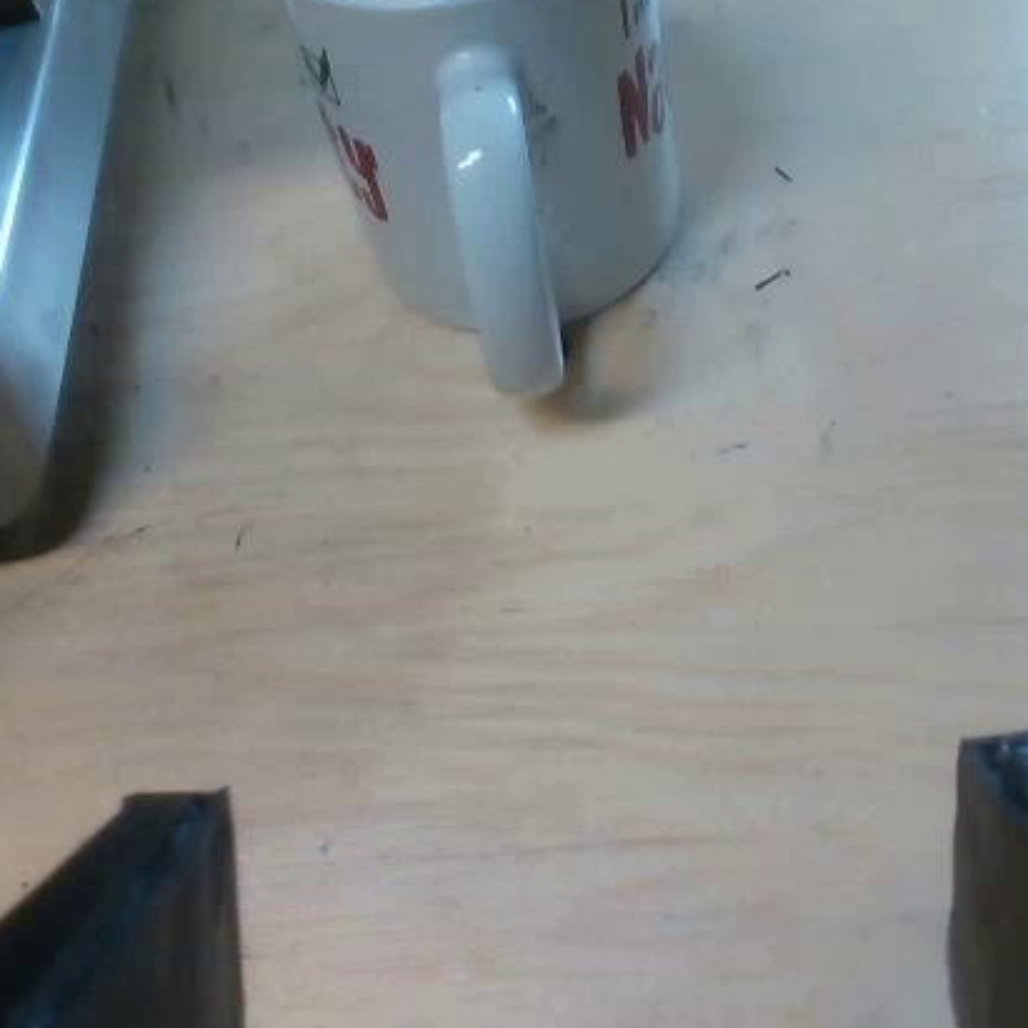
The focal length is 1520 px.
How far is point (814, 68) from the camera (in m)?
0.41
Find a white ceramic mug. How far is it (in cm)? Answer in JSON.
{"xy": [481, 41], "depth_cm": 30.0}
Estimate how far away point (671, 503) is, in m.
0.34
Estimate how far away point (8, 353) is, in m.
0.33
